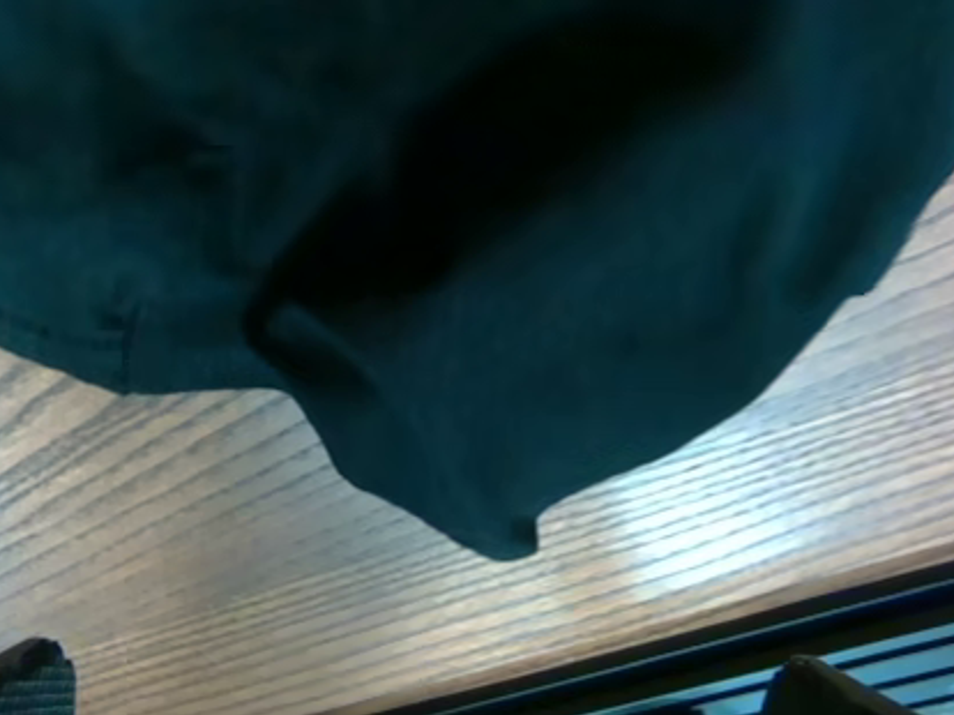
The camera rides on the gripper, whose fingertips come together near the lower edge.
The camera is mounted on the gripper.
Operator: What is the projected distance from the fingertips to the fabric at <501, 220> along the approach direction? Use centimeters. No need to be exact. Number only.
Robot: 6
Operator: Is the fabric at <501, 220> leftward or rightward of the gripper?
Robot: right
